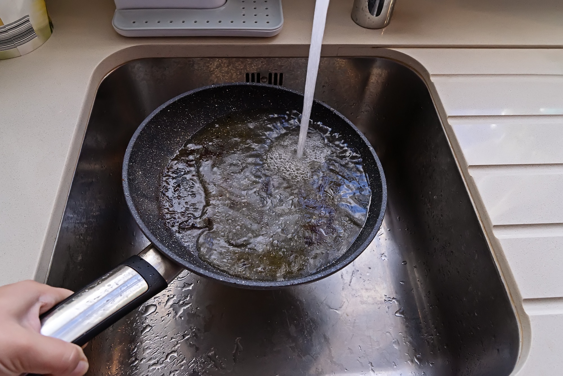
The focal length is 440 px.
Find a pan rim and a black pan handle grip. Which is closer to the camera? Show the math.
Pan rim: pixel (220, 274), depth ≈ 43.7 cm
Black pan handle grip: pixel (109, 297), depth ≈ 37.3 cm
Compare the depths: 37.3 < 43.7
Closer: black pan handle grip
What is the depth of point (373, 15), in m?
0.64
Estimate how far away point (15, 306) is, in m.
0.34
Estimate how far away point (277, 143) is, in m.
0.58
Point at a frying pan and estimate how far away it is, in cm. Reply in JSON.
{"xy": [153, 224], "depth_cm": 46.8}
